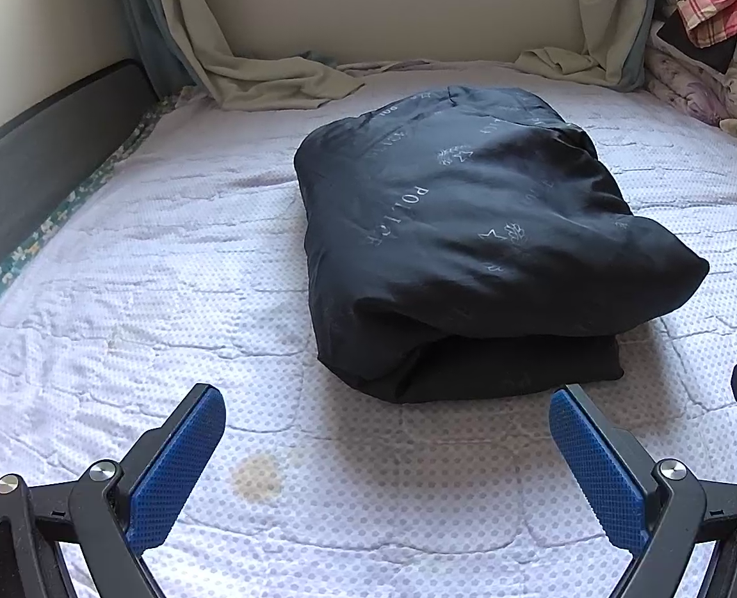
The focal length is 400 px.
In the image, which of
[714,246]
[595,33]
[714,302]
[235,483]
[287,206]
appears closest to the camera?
[235,483]

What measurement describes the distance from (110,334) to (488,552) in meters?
0.397

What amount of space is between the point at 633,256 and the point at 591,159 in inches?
4.04

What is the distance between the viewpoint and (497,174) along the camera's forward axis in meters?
0.254

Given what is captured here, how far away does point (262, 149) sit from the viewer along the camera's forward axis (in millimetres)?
654

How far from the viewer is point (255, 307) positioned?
1.165 ft

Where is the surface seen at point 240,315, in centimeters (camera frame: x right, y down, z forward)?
(-11.7, 1.6, 34.9)

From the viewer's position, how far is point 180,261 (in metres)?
0.431

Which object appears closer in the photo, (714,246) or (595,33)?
(714,246)

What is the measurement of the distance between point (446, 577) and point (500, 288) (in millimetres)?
165

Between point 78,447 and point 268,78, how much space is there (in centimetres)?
90.4

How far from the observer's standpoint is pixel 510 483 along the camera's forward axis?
8.29 inches

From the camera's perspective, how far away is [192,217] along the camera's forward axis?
51.6 cm

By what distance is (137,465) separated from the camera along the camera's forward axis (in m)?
0.073

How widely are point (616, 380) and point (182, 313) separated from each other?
1.274 feet

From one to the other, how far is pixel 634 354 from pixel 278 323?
0.974 feet

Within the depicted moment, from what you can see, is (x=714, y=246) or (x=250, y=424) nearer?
(x=250, y=424)

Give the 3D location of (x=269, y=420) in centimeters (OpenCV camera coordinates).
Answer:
(-7.1, 8.7, 26.7)

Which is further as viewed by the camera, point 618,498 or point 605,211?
point 605,211

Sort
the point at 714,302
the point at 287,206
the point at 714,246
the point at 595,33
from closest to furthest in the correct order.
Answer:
1. the point at 714,302
2. the point at 714,246
3. the point at 287,206
4. the point at 595,33

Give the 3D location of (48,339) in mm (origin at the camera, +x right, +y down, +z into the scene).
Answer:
(-392, 57, 364)

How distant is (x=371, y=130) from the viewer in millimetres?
348

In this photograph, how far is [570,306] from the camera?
0.662 ft
